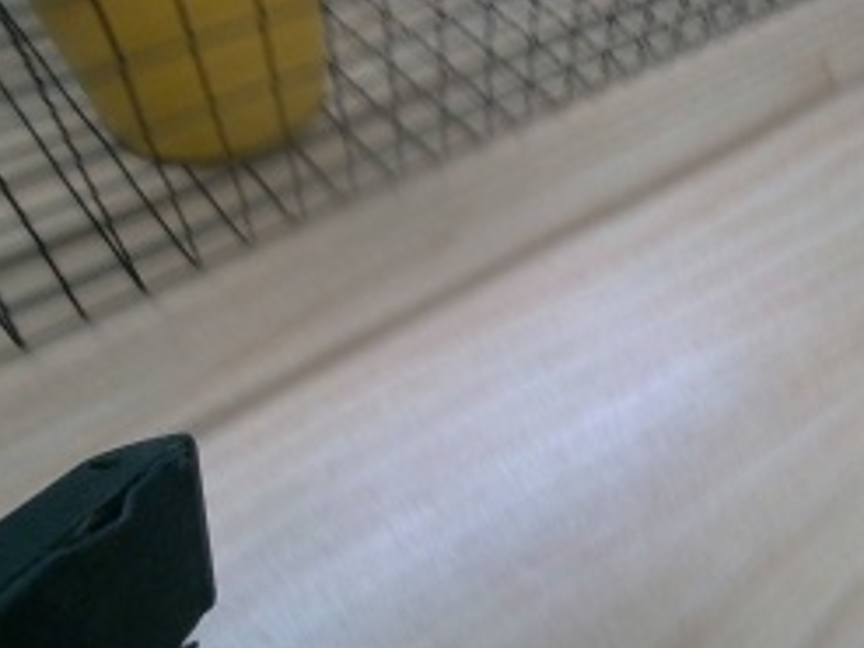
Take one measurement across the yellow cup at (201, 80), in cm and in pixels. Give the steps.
Actual size ≈ 5.5 cm
Edges: (82, 80), (323, 80)
Apparent size = 323 − 82 = 241 px
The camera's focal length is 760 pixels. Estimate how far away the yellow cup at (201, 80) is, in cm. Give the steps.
Distance = focal length × actual size / apparent size = 760 × 5.5 / 241 = 17.3 cm
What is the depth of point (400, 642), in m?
0.126
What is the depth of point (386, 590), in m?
0.131
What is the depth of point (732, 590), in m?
0.133
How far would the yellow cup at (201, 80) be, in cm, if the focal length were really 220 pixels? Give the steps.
Distance = focal length × actual size / apparent size = 220 × 5.5 / 241 = 5.0 cm
